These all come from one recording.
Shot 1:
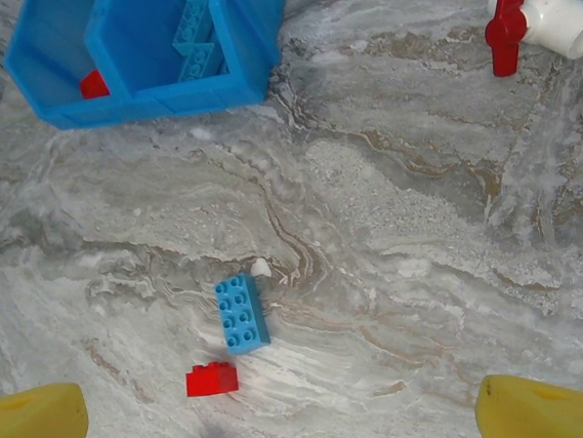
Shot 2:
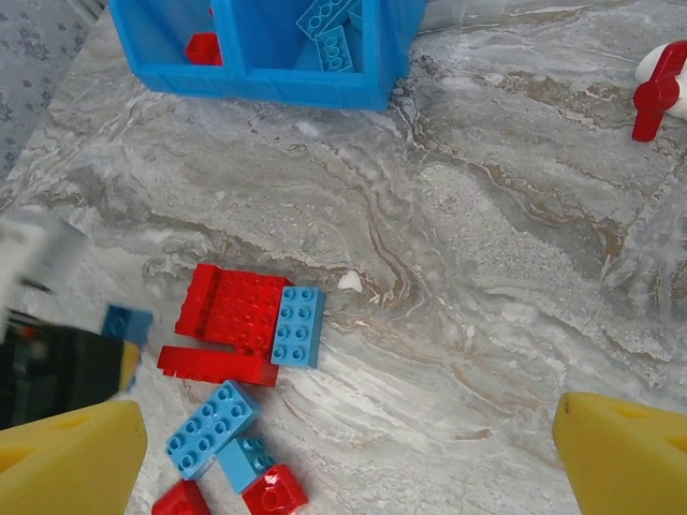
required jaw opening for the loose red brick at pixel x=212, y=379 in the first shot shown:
2.6 cm
